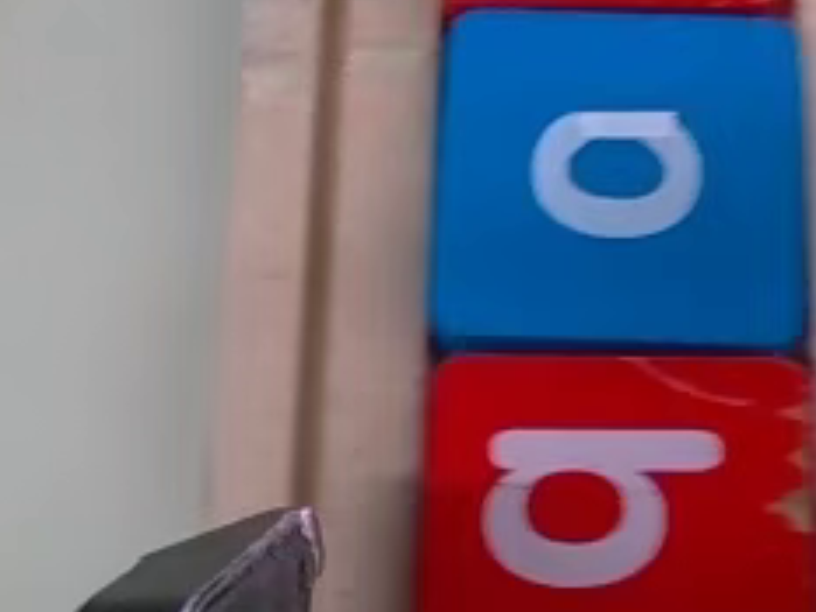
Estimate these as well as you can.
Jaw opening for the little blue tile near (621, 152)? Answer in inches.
The little blue tile near (621, 152): about 1.3 inches.
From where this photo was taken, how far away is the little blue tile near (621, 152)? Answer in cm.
12.6 centimetres.
